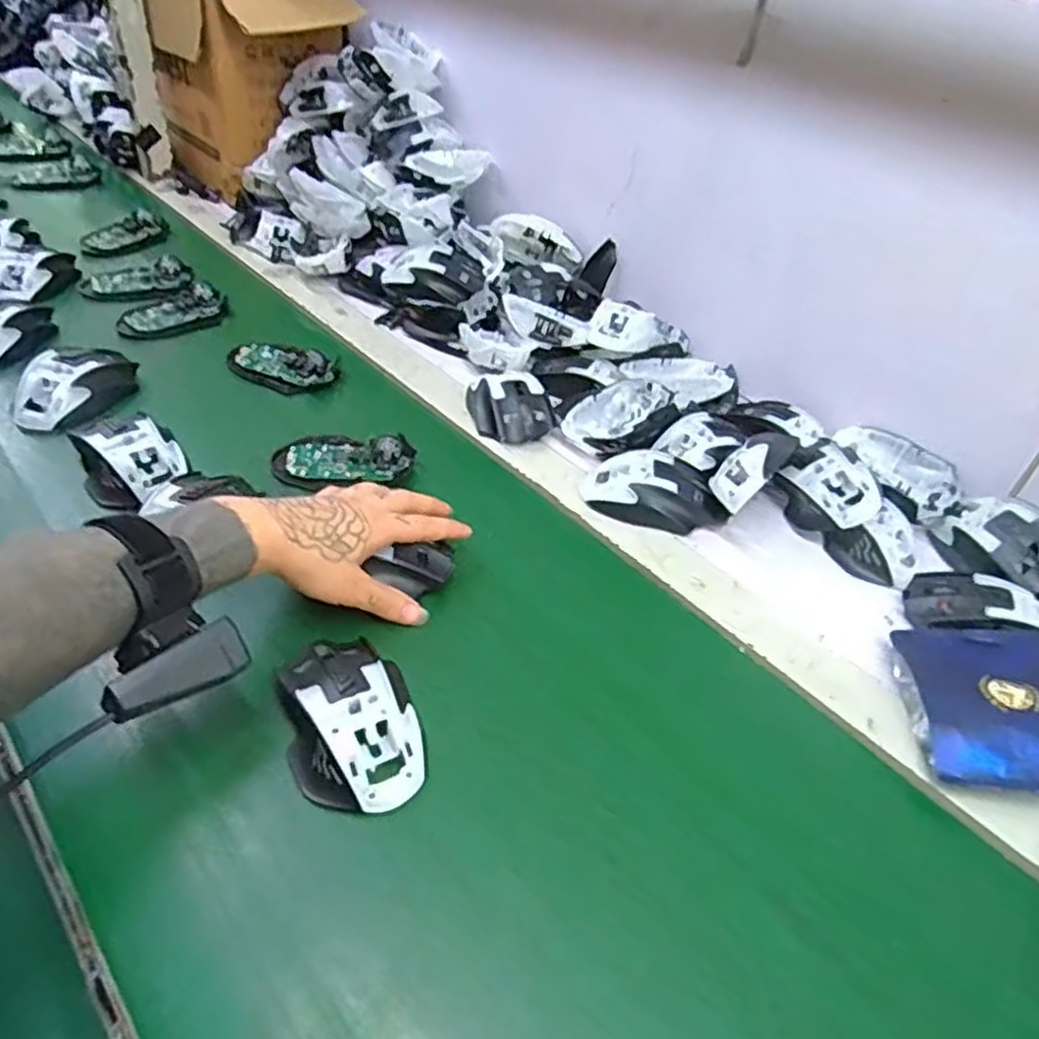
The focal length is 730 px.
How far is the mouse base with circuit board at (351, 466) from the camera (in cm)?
62.4
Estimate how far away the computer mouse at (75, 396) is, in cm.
65.1
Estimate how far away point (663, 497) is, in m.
0.603
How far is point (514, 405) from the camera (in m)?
0.672
